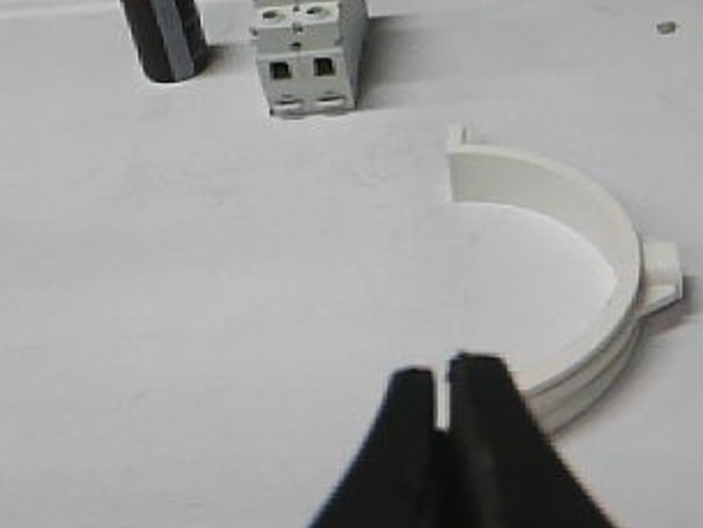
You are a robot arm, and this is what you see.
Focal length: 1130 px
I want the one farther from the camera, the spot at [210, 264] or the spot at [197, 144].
The spot at [197, 144] is the more distant one.

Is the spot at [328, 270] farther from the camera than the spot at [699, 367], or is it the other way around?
The spot at [328, 270], I'd say.

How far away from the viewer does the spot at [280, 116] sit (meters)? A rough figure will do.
Looks like 0.46 m.

